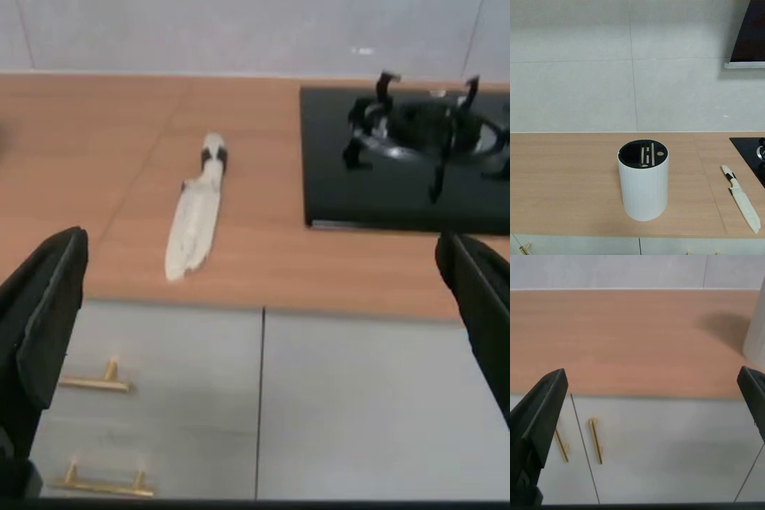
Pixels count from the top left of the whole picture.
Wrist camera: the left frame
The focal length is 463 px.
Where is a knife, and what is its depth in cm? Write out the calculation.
Location: (196, 214)
Edges: (178, 204), (216, 212)
Size in pixels = √((216 - 178)² + (212 - 204)²) = 39 px
Real size ≈ 4.0 cm
Depth = focal length × real size / size in pixels = 463 × 4.0 / 39 = 47.5 cm
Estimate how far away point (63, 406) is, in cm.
57.0
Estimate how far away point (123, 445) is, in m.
0.632
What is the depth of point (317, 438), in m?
0.577
